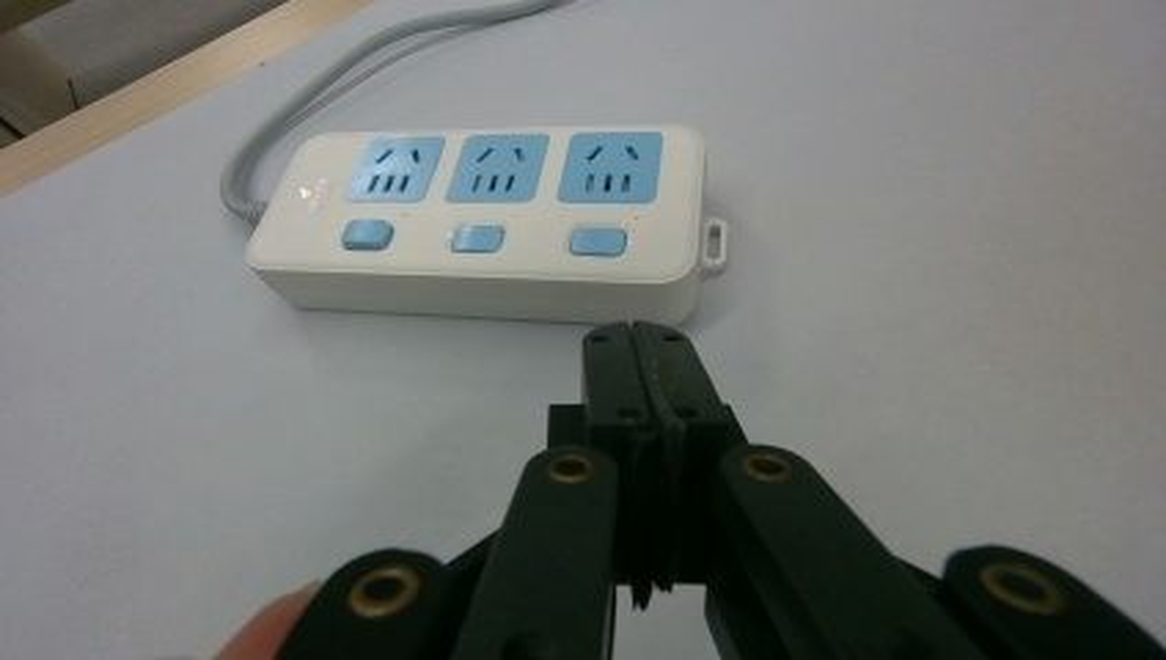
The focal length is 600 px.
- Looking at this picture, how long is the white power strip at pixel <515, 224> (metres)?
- It's about 0.176 metres long.
